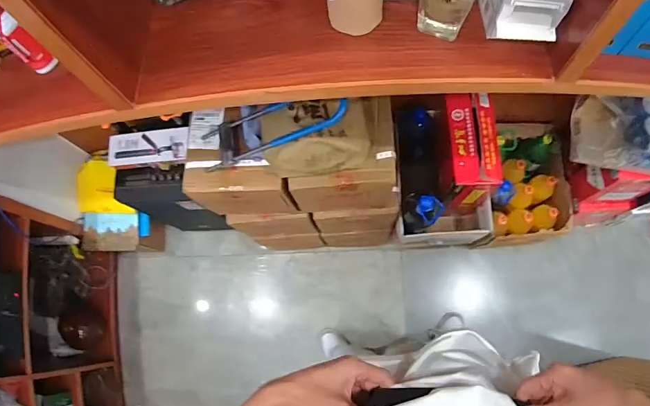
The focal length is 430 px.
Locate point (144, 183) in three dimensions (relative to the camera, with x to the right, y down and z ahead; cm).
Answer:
(-52.6, -5.6, 116.5)

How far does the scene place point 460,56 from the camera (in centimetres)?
57.8

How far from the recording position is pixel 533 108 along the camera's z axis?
1031 mm

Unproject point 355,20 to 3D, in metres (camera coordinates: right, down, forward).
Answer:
(0.035, -0.243, 0.534)

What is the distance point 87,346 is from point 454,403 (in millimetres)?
1463

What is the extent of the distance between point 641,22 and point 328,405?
0.635 meters

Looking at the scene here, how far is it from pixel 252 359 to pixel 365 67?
121.5cm

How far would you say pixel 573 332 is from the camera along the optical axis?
1536 mm

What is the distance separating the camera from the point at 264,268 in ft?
5.235

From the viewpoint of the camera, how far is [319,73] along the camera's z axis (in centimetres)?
61.3

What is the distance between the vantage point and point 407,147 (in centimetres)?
128.6

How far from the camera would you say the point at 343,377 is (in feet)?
1.391

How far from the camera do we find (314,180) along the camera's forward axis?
0.864m

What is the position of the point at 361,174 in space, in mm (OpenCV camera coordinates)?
(72, -56, 855)

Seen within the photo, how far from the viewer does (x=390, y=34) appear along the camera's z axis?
1.909 feet
